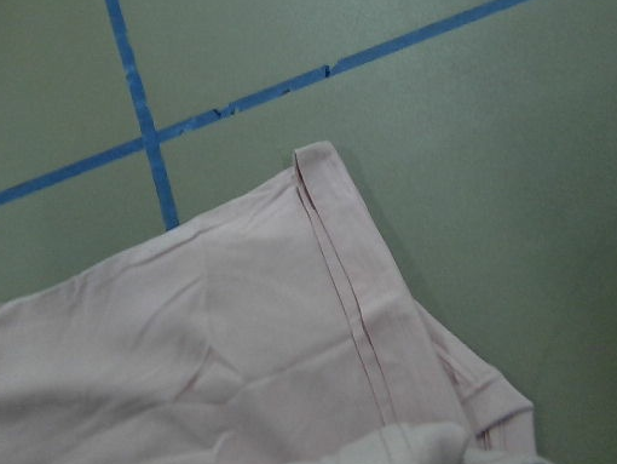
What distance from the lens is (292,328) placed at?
321 mm

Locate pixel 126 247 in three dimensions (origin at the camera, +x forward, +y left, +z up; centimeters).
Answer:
(35.3, 11.4, -1.0)

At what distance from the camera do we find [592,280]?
30.4 centimetres

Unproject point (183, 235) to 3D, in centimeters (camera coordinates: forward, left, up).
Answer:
(35.0, 7.8, -0.2)

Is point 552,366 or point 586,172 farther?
point 586,172

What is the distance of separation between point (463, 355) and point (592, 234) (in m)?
0.10

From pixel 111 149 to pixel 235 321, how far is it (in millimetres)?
149

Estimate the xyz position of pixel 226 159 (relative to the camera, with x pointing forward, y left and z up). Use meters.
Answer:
(0.362, 0.053, 0.047)

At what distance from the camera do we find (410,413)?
11.72 inches

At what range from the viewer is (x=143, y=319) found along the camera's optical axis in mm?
337

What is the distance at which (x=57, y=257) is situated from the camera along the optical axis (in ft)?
1.18

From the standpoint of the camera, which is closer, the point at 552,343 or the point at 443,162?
the point at 552,343

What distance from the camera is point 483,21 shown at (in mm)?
366

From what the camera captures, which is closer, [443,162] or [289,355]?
[289,355]

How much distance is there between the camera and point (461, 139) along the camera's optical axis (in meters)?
0.34

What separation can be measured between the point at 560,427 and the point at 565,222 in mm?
111

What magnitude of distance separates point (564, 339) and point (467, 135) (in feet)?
0.43

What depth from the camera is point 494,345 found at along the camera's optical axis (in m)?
0.30

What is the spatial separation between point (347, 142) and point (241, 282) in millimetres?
110

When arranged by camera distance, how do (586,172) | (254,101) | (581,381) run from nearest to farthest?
(581,381) < (586,172) < (254,101)

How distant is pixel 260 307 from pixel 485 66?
20.8 cm

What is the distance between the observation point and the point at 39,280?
1.165 feet

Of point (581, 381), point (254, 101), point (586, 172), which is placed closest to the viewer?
point (581, 381)
